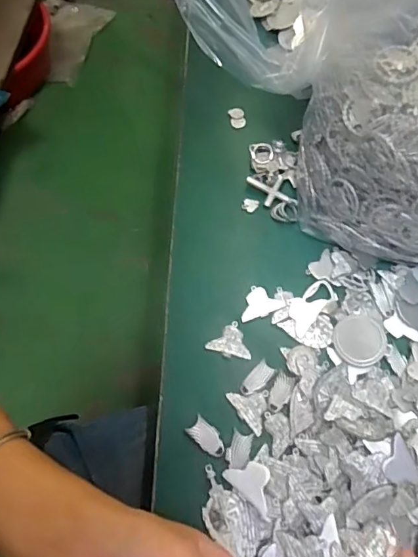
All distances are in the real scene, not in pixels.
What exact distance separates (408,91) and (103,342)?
114.1 centimetres

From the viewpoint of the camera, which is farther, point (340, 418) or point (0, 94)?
point (0, 94)

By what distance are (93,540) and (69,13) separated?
5.271 feet

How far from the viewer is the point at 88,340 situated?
4.352ft

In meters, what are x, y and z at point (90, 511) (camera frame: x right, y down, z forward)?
(-0.072, 0.139, 0.323)

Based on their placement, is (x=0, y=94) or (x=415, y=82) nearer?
(x=415, y=82)

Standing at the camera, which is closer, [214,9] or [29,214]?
[214,9]

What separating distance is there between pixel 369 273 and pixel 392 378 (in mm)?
86

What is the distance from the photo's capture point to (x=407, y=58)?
0.319 m

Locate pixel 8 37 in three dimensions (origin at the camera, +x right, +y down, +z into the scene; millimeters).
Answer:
(-540, -652, 1219)

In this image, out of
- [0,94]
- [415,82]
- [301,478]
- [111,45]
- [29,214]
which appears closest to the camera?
[415,82]

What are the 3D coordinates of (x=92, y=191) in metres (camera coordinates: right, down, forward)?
(-0.300, -0.229, 1.219)

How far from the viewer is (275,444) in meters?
0.365

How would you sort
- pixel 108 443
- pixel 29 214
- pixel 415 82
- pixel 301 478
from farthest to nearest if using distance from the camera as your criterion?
1. pixel 29 214
2. pixel 108 443
3. pixel 301 478
4. pixel 415 82

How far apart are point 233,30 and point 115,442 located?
0.417 meters

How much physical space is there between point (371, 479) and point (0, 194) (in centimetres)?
112.6

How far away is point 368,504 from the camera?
334mm

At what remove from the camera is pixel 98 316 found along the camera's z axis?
52.13 inches

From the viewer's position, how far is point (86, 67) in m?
1.401

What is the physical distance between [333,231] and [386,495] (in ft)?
0.635

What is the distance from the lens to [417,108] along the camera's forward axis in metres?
0.303

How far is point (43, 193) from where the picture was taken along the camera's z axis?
121.0 centimetres

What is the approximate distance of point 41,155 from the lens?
1229mm
